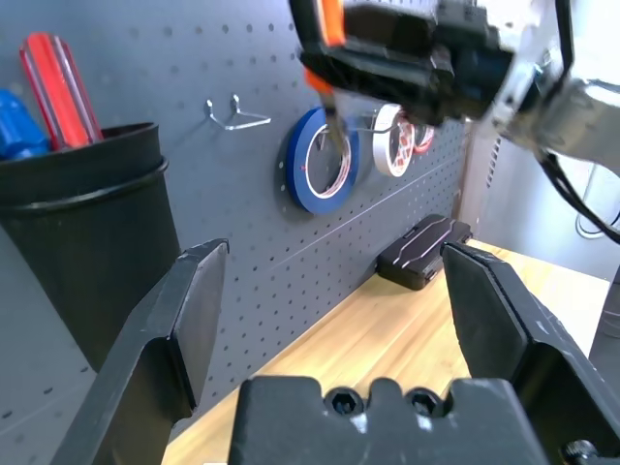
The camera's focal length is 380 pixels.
| point 192,451 depth estimate | 356mm. |
| point 549,393 distance from viewpoint | 74mm. |
| nearest to cam (point 352,122|point 207,340) | Point 207,340. |
